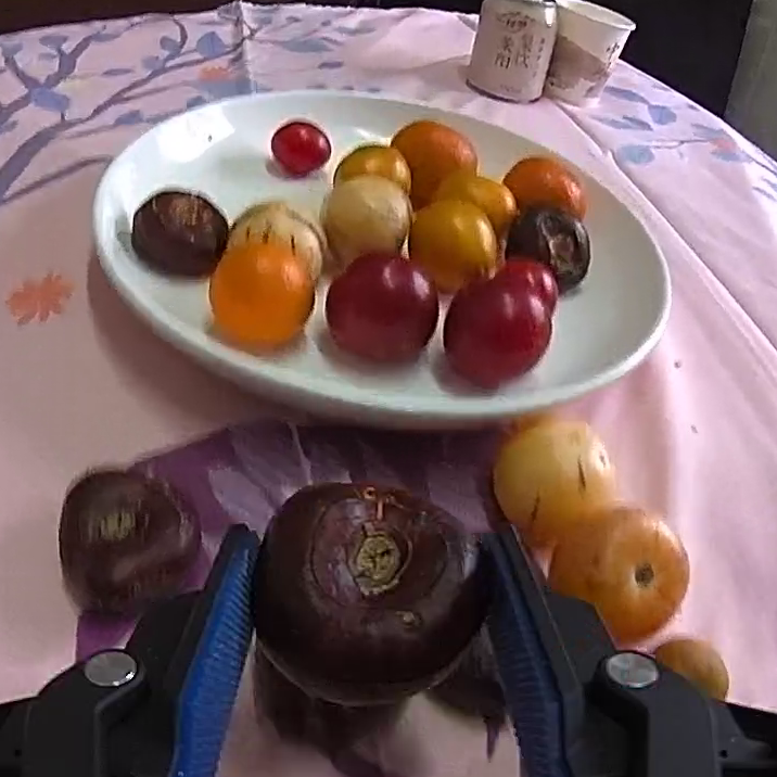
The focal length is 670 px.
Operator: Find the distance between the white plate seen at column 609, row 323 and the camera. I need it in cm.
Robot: 27.6cm.
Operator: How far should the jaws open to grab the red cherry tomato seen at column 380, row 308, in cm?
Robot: 4.0cm.
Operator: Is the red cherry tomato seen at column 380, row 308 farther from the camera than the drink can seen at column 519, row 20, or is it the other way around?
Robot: The drink can.
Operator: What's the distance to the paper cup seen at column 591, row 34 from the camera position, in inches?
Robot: 18.6in.
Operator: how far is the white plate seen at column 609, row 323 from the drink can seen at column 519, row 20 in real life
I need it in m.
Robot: 0.316m.
